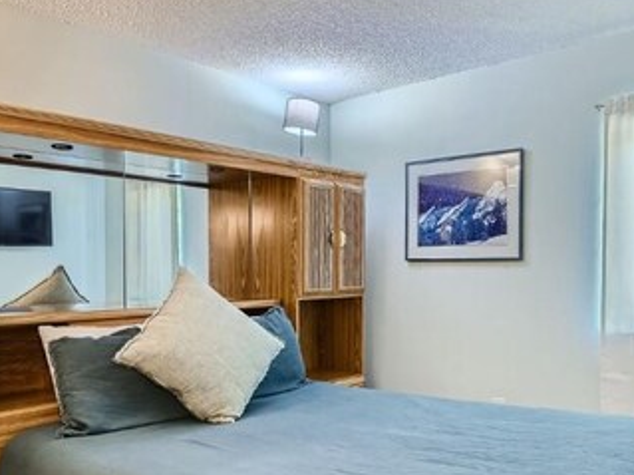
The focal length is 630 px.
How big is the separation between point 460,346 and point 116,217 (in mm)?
2185

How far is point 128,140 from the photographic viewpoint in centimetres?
292

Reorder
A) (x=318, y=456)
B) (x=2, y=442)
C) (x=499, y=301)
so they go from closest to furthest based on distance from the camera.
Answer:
1. (x=318, y=456)
2. (x=2, y=442)
3. (x=499, y=301)

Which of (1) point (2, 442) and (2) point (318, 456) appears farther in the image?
(1) point (2, 442)

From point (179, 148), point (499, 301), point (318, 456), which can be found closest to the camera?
point (318, 456)

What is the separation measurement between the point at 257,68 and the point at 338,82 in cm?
59

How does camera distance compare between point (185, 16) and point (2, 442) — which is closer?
point (2, 442)

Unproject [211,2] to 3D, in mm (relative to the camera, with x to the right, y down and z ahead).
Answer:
(-480, -1077, 3009)

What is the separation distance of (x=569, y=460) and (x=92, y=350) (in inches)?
72.1

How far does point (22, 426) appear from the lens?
97.3 inches

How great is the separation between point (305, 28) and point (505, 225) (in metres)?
1.62

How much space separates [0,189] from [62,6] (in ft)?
2.98

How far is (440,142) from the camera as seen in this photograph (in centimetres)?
412

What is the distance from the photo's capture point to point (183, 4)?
303 centimetres

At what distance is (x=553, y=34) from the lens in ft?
11.1

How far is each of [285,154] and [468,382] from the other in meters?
1.95

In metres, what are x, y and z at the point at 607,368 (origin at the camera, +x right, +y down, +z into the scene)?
(1.57, 0.71, 3.30)

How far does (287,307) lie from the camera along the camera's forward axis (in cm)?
370

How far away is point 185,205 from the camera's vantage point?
3567 millimetres

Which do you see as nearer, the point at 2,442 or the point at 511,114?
the point at 2,442

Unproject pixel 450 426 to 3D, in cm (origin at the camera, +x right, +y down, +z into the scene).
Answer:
(51, 73, 237)

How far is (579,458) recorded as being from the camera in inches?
74.5

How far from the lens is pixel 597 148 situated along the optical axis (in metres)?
3.46
